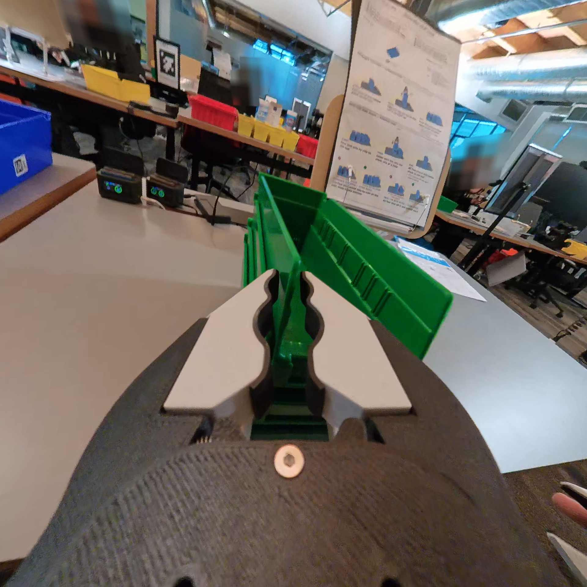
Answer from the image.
### If you measured straight from the blue bin at <22, 143> to the spot at pixel <558, 243> with a ruler, what would you get, in millimetres? No need to be exact.
4496 mm

### Tell me how far into the scene the top green bin at <365, 254> sits, measured from the camera. Measure in millimetres. No need to be exact.
242 mm

### Which has more distance from the camera: the spot at pixel <377, 121> or the spot at pixel <558, 243>?
the spot at pixel <558, 243>

### Compare the blue bin at <22, 143> with the spot at pixel <189, 87>: which one is closer to the camera?
the blue bin at <22, 143>

### Which is closer: the spot at pixel <84, 346>, the spot at pixel <392, 249>?
the spot at pixel <392, 249>

### Okay, the spot at pixel <526, 288> versus the spot at pixel <27, 204>: which one's closer to the camera?
the spot at pixel <27, 204>

